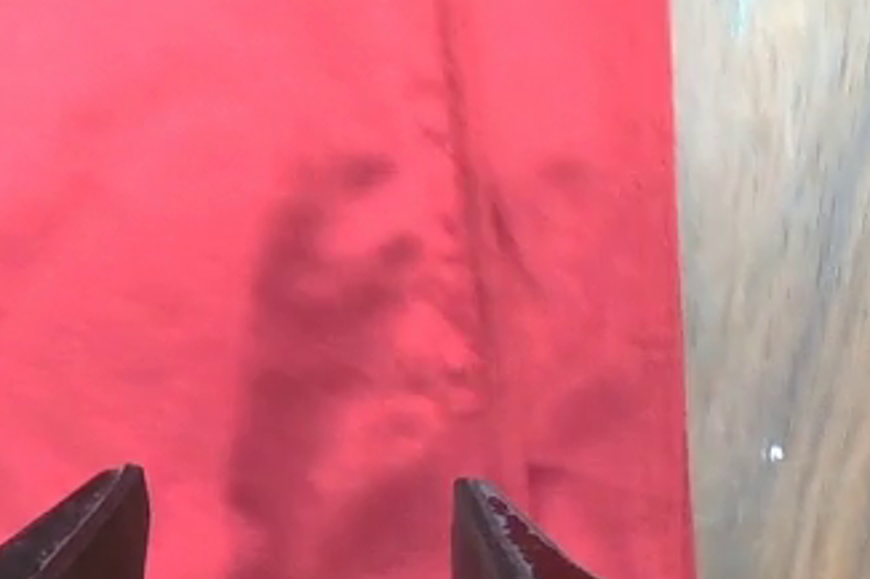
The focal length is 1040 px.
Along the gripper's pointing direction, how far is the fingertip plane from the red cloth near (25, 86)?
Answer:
0.085 metres
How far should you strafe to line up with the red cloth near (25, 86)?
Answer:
Left: 0.053 metres
